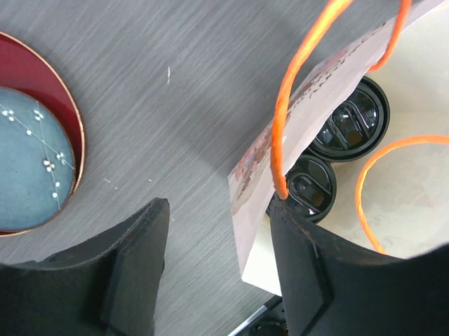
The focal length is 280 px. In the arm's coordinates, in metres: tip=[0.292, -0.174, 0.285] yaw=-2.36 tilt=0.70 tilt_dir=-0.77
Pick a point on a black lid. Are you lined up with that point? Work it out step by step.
Black lid: at (356, 127)
Going straight down, the gripper lands at: (222, 150)
Offset right in the image ≈ 0.131 m
Offset up in the image ≈ 0.039 m
Image right, in the arm's axes = (cos(yaw), sin(yaw)) = (cos(-2.36), sin(-2.36)) = (-0.710, -0.704)
Image up, in the arm's axes = (-sin(yaw), cos(yaw)) = (0.704, -0.710)
Move = offset right × image right + offset up × image up = 0.131 × (-0.710, -0.704) + 0.039 × (0.704, -0.710) = (-0.066, -0.120) m
New position = tip + move = (0.292, -0.174) + (-0.066, -0.120) = (0.226, -0.294) m
Distance to move = √((-0.066)² + (-0.120)²) = 0.137 m
Lined up (within 0.02 m)? 0.137 ≥ 0.02, so no
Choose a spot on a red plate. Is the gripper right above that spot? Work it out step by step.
Red plate: at (25, 73)
Going straight down, the gripper lands at: (222, 150)
Offset right in the image ≈ -0.280 m
Offset up in the image ≈ 0.111 m
Image right, in the arm's axes = (cos(yaw), sin(yaw)) = (cos(-2.36), sin(-2.36)) = (-0.710, -0.704)
Image up, in the arm's axes = (-sin(yaw), cos(yaw)) = (0.704, -0.710)
Move = offset right × image right + offset up × image up = -0.280 × (-0.710, -0.704) + 0.111 × (0.704, -0.710) = (0.277, 0.118) m
New position = tip + move = (0.292, -0.174) + (0.277, 0.118) = (0.569, -0.056) m
Distance to move = √(0.277² + 0.118²) = 0.301 m
Lined up (within 0.02 m)? 0.301 ≥ 0.02, so no
